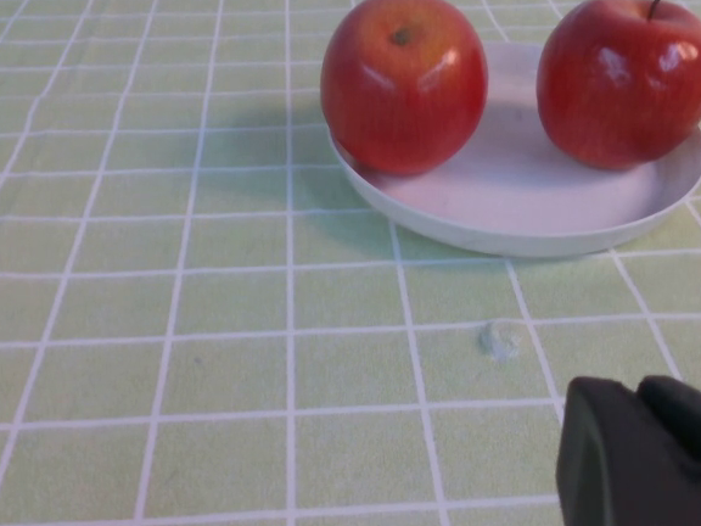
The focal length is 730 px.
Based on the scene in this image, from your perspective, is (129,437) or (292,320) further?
(292,320)

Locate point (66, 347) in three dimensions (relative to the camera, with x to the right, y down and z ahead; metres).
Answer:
(-0.111, 0.033, 0.287)

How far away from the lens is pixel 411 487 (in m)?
0.24

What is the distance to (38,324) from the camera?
297mm

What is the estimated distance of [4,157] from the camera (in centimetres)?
38.9

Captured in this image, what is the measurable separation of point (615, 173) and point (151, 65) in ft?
0.94

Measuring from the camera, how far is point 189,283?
0.32 m

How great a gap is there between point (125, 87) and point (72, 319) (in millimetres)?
198

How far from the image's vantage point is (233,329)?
295 millimetres

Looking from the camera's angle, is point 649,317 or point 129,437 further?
point 649,317

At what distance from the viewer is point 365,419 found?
0.26m

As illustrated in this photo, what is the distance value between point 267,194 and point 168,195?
4.9cm

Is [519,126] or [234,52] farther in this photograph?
[234,52]

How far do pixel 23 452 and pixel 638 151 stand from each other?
0.941 ft

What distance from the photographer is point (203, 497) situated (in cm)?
23.8

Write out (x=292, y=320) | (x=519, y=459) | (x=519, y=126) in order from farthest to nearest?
(x=519, y=126)
(x=292, y=320)
(x=519, y=459)

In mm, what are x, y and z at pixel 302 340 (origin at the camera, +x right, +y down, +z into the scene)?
(-19, 31, 290)

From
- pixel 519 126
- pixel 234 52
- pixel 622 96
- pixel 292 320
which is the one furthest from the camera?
pixel 234 52

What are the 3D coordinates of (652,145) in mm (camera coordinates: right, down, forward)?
(138, -54, 342)

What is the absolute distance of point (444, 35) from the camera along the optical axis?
0.32 meters

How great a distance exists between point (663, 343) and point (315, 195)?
0.17m

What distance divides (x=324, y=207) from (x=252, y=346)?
0.310ft

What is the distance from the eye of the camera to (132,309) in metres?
0.30
